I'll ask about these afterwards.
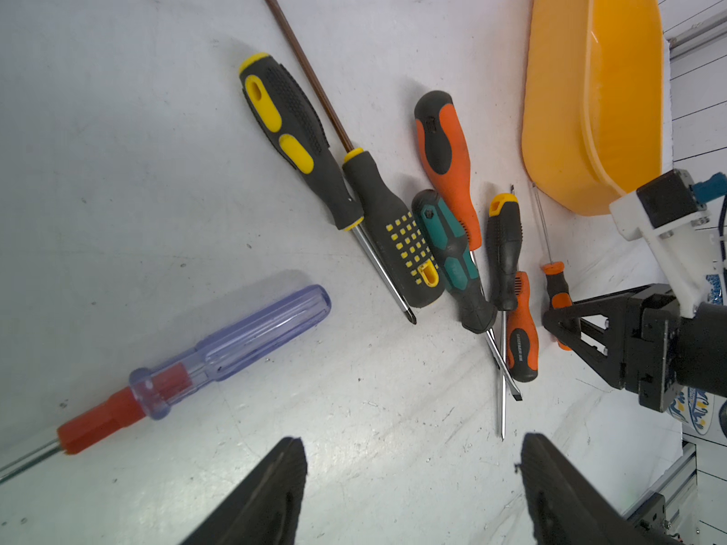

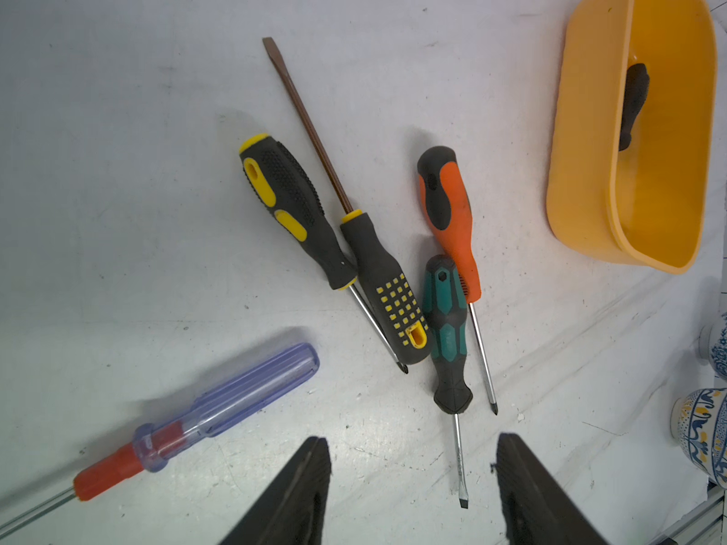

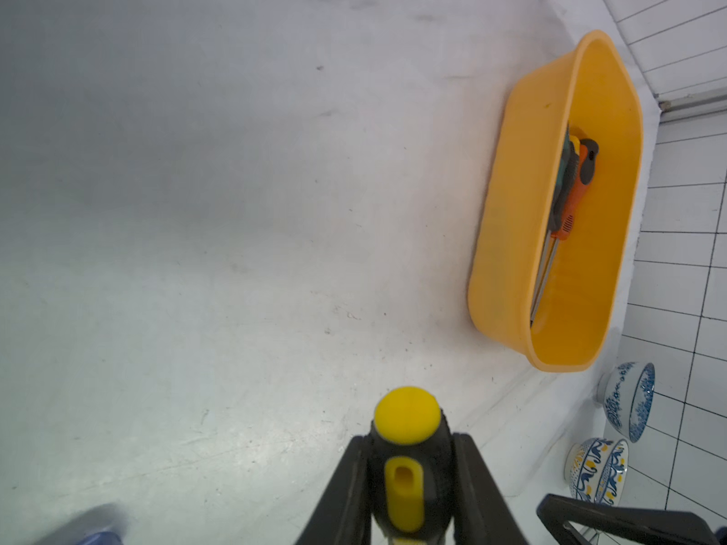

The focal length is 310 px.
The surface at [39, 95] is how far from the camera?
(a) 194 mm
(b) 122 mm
b

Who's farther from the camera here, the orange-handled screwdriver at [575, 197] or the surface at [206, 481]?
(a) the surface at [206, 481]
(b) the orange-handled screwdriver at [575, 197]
b

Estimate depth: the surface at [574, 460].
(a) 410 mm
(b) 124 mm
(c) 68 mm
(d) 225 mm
a

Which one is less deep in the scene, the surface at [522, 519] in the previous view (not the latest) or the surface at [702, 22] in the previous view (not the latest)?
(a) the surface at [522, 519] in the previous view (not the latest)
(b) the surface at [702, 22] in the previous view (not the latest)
a

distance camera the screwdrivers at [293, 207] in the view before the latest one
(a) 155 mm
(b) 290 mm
a

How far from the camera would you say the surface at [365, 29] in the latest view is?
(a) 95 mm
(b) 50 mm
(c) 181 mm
c

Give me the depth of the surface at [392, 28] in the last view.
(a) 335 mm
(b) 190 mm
b

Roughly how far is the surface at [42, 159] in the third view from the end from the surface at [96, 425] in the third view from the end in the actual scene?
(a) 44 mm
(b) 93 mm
b

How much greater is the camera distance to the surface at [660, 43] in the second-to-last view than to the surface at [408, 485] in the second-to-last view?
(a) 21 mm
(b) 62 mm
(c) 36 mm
b

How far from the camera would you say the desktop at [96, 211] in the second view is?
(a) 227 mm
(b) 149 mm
b

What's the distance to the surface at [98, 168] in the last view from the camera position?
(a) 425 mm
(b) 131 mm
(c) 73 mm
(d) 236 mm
b

